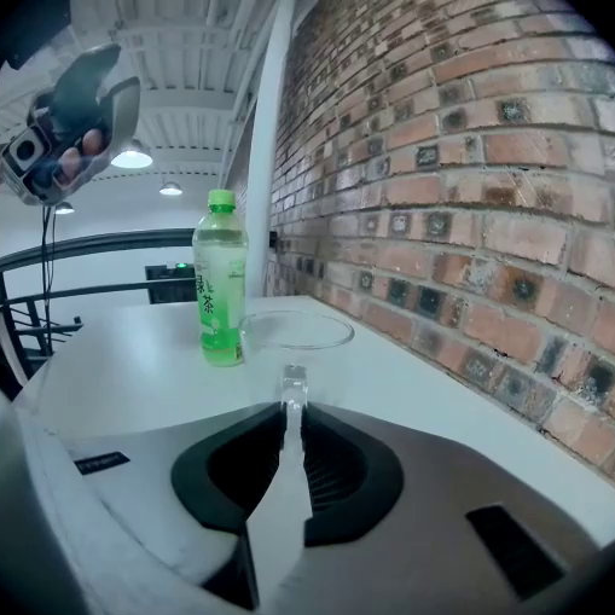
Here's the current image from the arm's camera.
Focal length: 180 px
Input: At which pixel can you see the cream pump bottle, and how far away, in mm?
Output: This photo doesn't show any cream pump bottle.
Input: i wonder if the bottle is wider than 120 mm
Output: No
